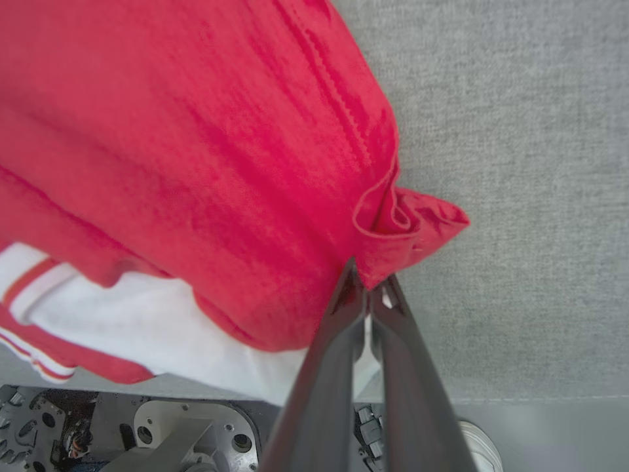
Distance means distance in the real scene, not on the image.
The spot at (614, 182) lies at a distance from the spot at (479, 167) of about 4.5 cm.
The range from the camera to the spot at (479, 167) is 10.0 cm.
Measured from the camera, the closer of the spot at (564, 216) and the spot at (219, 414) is the spot at (564, 216).
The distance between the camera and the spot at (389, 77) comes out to 10.0 cm.
